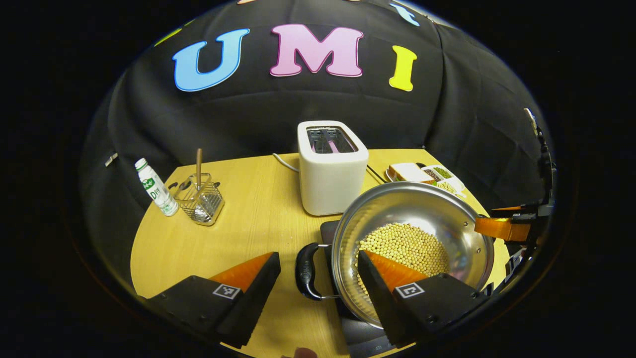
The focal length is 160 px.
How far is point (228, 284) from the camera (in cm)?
7.2
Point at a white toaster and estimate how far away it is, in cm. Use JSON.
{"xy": [323, 199], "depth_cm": 31.2}
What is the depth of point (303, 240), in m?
0.30
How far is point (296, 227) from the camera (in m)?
0.33
